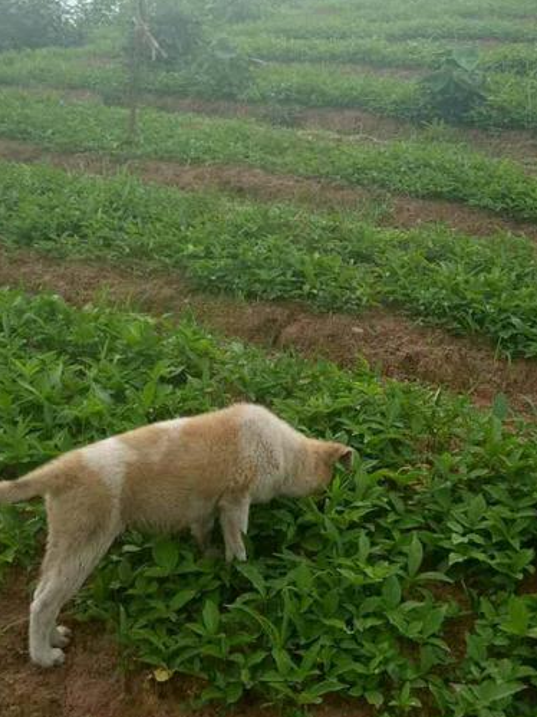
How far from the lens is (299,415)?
16.2 feet

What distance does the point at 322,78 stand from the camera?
13.9 m

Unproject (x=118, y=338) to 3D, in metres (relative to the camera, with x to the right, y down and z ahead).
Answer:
(-1.02, -0.14, 5.80)

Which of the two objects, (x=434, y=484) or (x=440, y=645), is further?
(x=434, y=484)

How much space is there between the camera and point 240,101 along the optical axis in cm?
1392

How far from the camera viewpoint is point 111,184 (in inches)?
363

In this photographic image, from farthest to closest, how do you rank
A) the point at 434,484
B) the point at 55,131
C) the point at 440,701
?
the point at 55,131 → the point at 434,484 → the point at 440,701

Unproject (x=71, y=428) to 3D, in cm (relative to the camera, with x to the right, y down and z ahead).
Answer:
(-112, 40, 485)

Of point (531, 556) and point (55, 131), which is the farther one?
point (55, 131)

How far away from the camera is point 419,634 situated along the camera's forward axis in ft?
12.0

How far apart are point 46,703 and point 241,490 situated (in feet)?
4.01

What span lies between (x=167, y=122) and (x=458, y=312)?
7267 millimetres

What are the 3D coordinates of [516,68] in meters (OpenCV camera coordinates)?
(4.25, -4.99, 13.87)

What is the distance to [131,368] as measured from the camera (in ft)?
17.9

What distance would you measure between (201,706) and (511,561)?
1.57 m

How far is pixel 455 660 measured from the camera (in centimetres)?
361

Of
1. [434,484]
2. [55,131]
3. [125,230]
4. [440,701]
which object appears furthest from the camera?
[55,131]

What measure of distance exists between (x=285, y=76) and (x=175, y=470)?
11686mm

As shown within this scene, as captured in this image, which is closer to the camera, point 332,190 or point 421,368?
point 421,368

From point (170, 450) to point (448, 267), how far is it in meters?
3.81

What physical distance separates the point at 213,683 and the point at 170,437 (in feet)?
3.58

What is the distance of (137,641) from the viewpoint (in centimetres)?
377

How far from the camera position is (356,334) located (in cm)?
631
